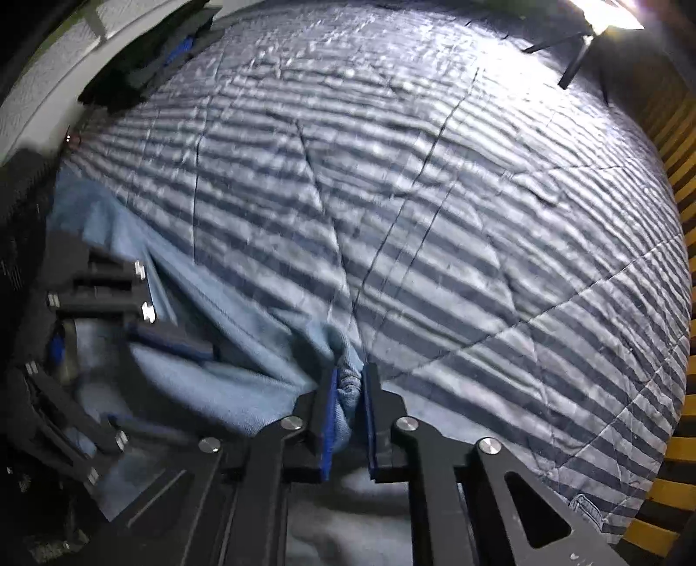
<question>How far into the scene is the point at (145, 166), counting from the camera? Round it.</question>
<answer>Maybe 0.21 meters.</answer>
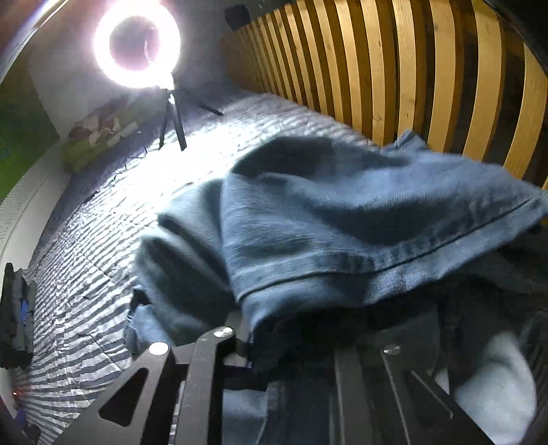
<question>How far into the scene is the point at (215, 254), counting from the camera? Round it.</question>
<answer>Maybe 0.12 meters.</answer>
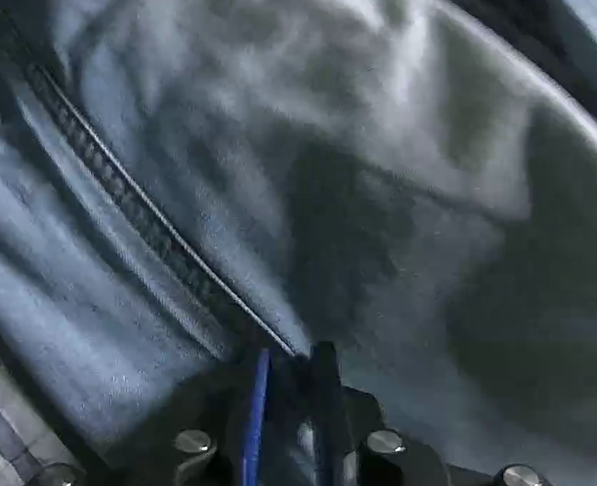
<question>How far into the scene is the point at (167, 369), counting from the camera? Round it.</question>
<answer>Maybe 0.11 meters.</answer>
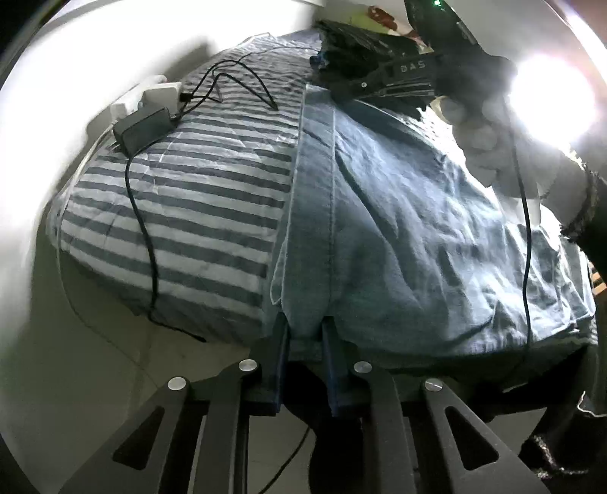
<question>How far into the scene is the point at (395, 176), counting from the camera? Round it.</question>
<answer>Maybe 0.21 meters.</answer>
